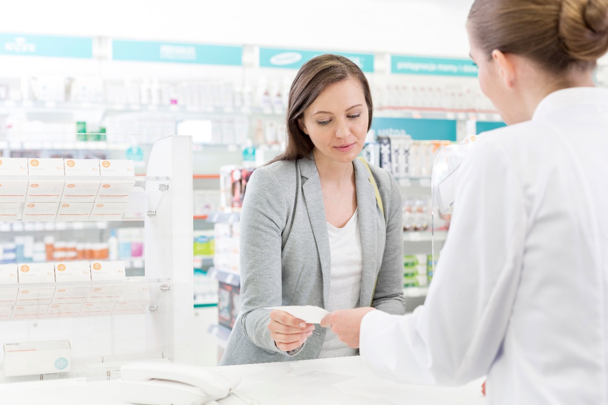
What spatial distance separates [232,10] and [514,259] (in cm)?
583

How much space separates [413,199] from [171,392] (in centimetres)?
446

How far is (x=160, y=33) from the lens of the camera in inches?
233

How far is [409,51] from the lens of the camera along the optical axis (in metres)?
6.87

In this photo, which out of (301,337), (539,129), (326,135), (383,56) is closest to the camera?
(539,129)

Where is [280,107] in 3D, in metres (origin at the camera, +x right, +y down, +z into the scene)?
(-0.25, -1.00, 5.97)

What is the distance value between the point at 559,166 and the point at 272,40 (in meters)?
5.80

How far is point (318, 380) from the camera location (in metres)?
1.62

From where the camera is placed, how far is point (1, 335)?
5.41ft

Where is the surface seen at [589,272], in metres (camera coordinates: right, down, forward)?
(0.42, 0.10, 0.83)

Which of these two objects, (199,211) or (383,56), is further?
(383,56)

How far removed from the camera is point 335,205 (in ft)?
6.75

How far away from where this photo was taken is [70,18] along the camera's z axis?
18.5 feet

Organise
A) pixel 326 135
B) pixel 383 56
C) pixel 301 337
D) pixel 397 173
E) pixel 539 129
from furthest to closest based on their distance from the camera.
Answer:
pixel 383 56
pixel 397 173
pixel 326 135
pixel 301 337
pixel 539 129

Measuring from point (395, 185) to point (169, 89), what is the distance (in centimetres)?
401

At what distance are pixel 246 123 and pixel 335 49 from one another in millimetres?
1460

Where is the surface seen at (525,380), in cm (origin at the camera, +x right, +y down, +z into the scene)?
(34, 27, 87)

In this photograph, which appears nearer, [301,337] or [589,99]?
[589,99]

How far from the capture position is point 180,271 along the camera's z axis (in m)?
1.75

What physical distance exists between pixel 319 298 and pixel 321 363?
219mm

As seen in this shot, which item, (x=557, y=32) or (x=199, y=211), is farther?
(x=199, y=211)

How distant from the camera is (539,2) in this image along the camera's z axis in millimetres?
915

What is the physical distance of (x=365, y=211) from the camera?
204cm
